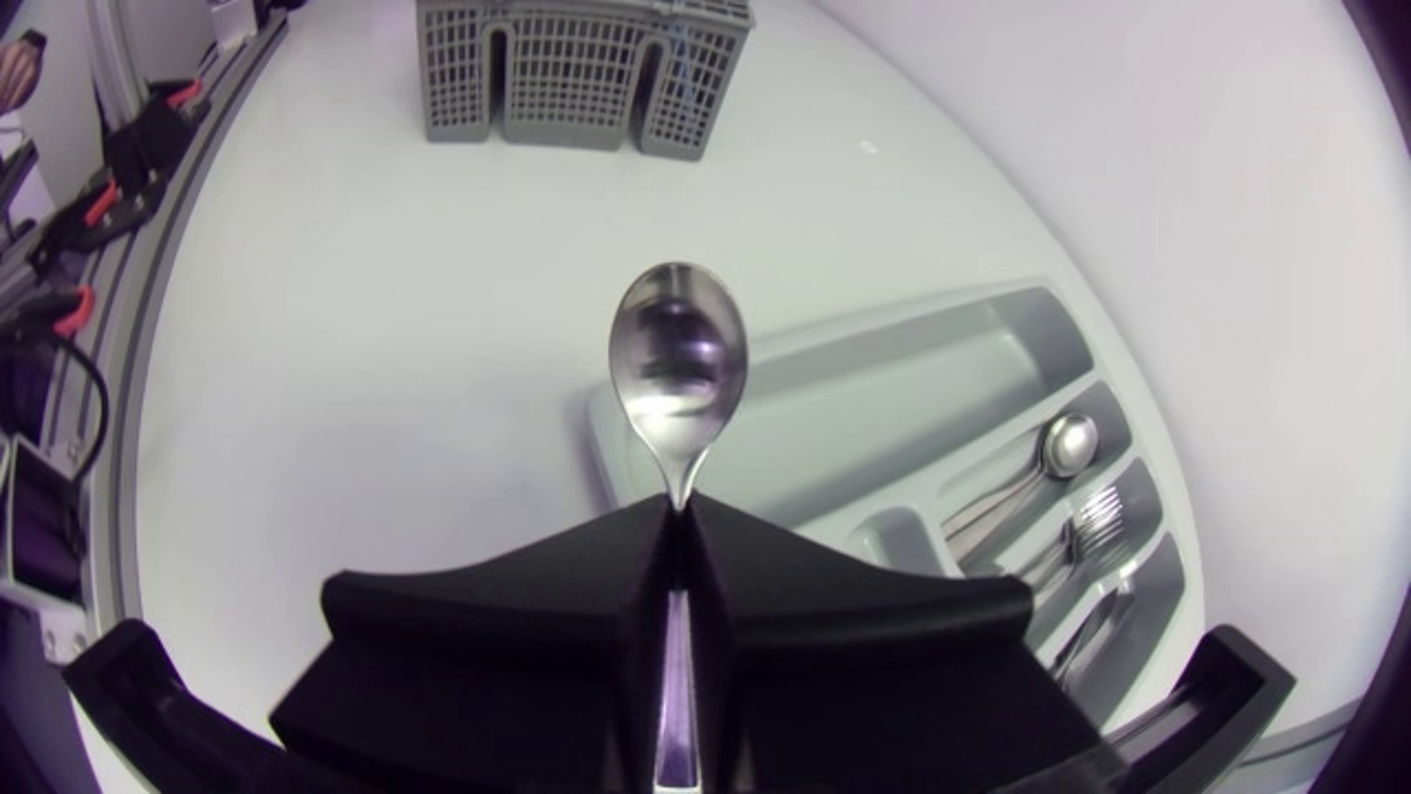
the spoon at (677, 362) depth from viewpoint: 94 mm.
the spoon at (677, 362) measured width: 25 mm.
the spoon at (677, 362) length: 48 mm.
